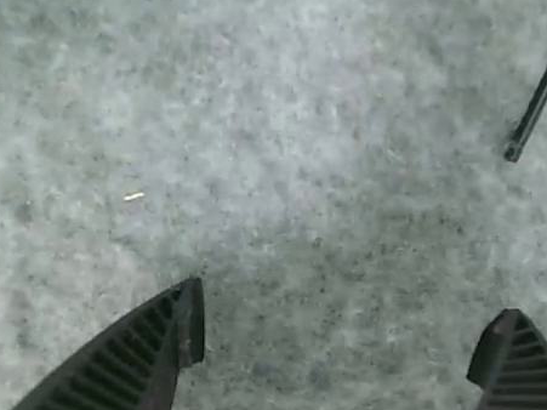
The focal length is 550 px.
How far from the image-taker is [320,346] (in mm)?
132

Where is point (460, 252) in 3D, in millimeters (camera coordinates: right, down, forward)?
(47, 12, 139)

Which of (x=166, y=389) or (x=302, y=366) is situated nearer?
(x=166, y=389)

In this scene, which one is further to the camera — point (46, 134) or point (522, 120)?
point (522, 120)

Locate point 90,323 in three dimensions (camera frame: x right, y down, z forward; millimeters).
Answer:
(-41, 26, 121)

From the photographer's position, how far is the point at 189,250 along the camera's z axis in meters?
0.125

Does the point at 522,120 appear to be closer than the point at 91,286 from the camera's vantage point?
No

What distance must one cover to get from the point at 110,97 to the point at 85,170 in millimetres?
17

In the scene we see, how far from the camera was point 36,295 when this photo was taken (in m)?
0.118

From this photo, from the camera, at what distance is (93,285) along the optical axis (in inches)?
4.75

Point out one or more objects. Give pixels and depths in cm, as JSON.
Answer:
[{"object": "carpet", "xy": [92, 77], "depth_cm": 12.0}]

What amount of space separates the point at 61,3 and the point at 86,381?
80 mm

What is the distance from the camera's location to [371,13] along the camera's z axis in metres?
0.132

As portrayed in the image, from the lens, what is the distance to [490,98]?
0.459ft

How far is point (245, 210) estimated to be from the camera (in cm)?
12.8

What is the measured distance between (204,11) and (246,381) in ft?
0.282

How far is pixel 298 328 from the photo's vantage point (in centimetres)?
13.1
